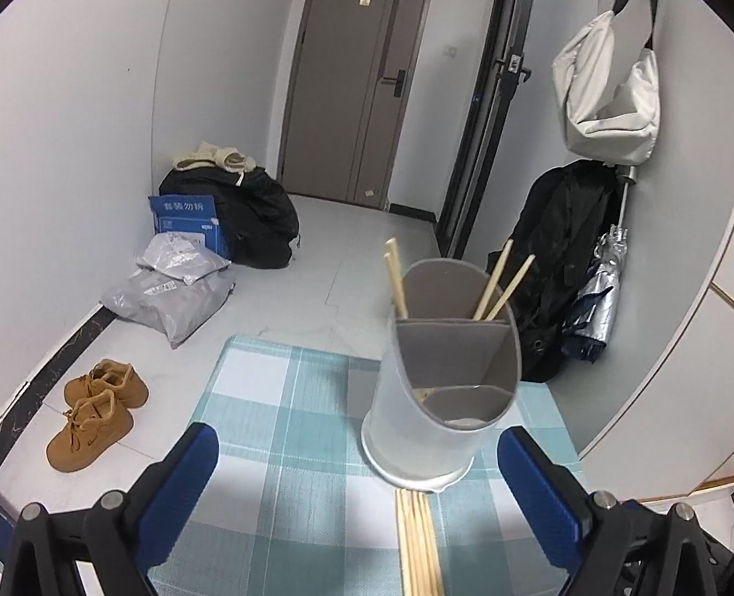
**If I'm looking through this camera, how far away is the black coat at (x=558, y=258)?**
Roughly 468mm.

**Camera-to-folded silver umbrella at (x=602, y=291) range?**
424mm.

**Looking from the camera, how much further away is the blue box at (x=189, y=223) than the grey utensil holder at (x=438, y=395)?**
The blue box at (x=189, y=223) is farther by 899mm.

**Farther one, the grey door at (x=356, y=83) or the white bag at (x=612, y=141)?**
The grey door is the more distant one.

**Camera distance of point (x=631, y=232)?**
About 430mm from the camera.

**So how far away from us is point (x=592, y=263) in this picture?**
Point (x=592, y=263) sits about 459mm away.

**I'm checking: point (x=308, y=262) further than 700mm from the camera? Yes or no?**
Yes.

